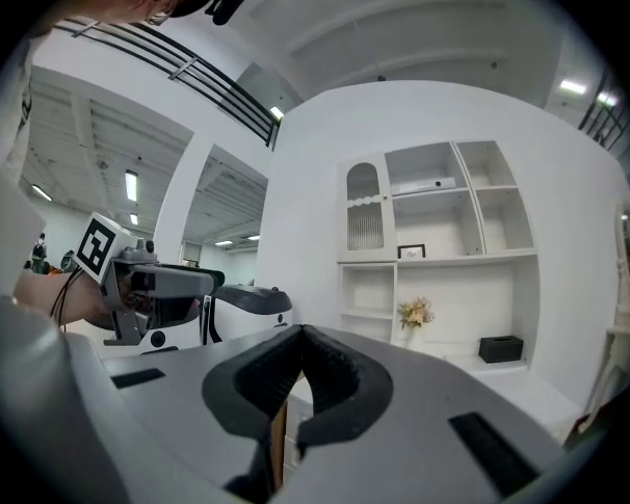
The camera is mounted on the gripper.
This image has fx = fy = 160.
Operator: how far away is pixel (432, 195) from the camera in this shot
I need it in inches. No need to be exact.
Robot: The camera is 25 in from pixel (432, 195).
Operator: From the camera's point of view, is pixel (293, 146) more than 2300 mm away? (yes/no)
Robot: No.
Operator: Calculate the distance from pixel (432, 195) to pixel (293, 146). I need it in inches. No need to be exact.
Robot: That's roughly 65 in.
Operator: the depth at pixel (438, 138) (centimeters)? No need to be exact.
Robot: The camera is 82 cm from pixel (438, 138).
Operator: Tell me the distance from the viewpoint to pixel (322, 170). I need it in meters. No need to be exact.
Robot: 1.30 m from the camera.
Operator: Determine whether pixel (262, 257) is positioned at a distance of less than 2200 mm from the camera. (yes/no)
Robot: Yes.
